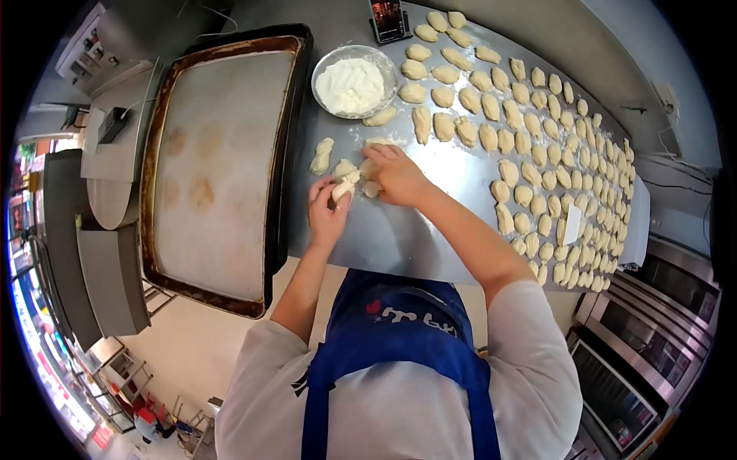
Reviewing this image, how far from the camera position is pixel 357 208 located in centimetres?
55.9

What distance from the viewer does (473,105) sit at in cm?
48.0

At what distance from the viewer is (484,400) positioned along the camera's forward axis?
0.167 meters

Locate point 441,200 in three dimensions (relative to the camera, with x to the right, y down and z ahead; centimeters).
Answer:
(12.9, -4.9, 40.1)

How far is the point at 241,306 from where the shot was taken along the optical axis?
17.24 inches

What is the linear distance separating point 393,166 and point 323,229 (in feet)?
0.581

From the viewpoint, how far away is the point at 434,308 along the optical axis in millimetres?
478

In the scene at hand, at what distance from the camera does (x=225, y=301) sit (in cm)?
44.5

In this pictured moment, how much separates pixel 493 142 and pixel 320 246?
48.0 cm

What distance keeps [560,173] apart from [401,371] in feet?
2.307

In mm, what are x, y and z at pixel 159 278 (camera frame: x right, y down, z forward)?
(-571, 140, 439)

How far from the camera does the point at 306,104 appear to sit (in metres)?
0.521

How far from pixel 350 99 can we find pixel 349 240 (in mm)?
343

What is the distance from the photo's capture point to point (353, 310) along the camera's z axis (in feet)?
1.702

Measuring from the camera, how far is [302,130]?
0.537 meters

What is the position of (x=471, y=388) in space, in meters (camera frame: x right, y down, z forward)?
(0.107, 0.168, 0.185)

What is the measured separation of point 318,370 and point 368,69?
59.6cm
